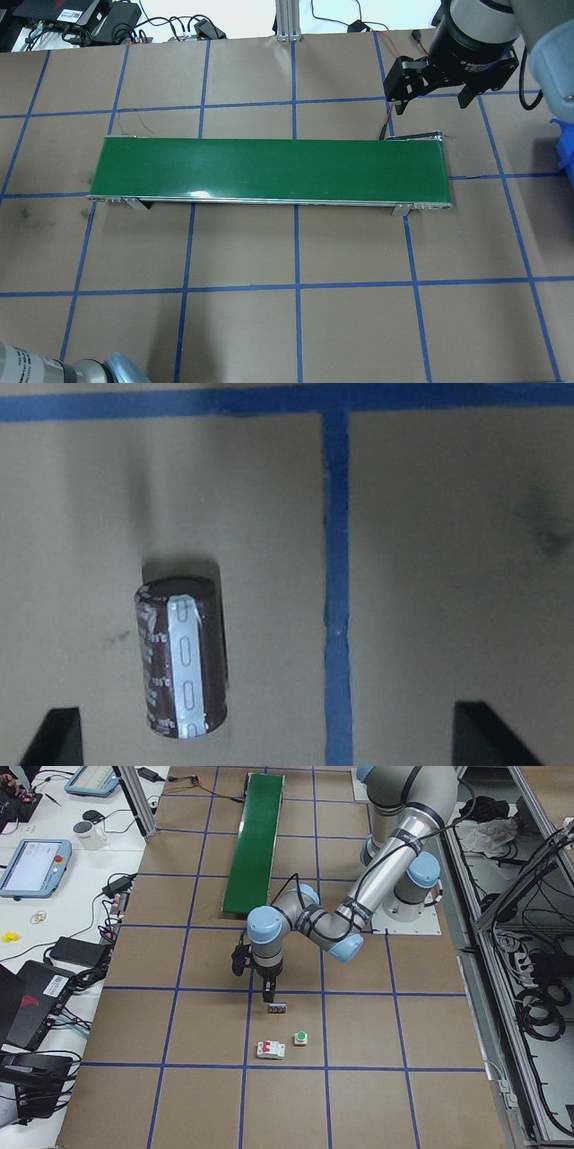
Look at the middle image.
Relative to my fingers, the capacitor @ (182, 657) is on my left.
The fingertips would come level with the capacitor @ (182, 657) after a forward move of 4.8 centimetres.
